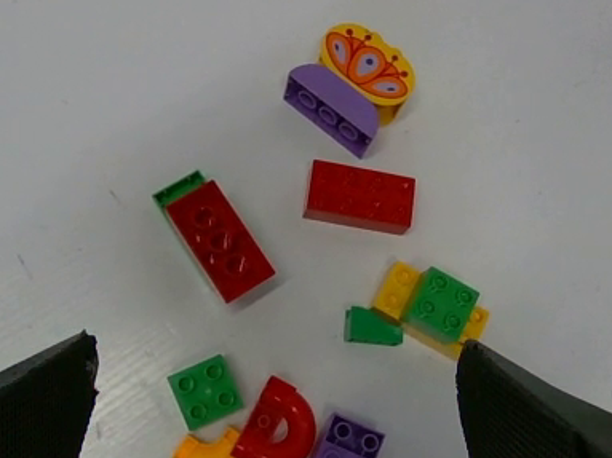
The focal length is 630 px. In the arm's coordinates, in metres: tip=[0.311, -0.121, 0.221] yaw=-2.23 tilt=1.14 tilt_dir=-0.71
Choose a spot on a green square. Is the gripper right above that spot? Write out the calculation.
Green square: pixel (206, 391)
Spot straight below the gripper: (242, 399)
Offset right in the picture ≈ -0.019 m
Offset up in the picture ≈ 0.004 m
Picture right, in the arm's axes = (cos(yaw), sin(yaw)) = (cos(-2.23), sin(-2.23)) = (-0.612, -0.790)
Picture up, in the arm's axes = (-sin(yaw), cos(yaw)) = (0.790, -0.612)
Move = offset right × picture right + offset up × picture up = -0.019 × (-0.612, -0.790) + 0.004 × (0.790, -0.612) = (0.015, 0.013) m
Target = tip + move = (0.311, -0.121) + (0.015, 0.013) = (0.326, -0.108) m
Distance to move = √(0.015² + 0.013²) = 0.01985 m
Lined up (within 0.02 m)? 0.01985 < 0.02, so yes
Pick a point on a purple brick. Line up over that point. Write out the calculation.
Purple brick: pixel (320, 94)
Spot straight below the gripper: (242, 399)
Offset right in the picture ≈ 0.038 m
Offset up in the picture ≈ 0.178 m
Picture right, in the arm's axes = (cos(yaw), sin(yaw)) = (cos(-2.23), sin(-2.23)) = (-0.612, -0.790)
Picture up, in the arm's axes = (-sin(yaw), cos(yaw)) = (0.790, -0.612)
Move = offset right × picture right + offset up × picture up = 0.038 × (-0.612, -0.790) + 0.178 × (0.790, -0.612) = (0.117, -0.139) m
Target = tip + move = (0.311, -0.121) + (0.117, -0.139) = (0.428, -0.260) m
Distance to move = √(0.117² + (-0.139)²) = 0.182 m
Lined up to begin with (within 0.02 m)? 0.182 ≥ 0.02, so no
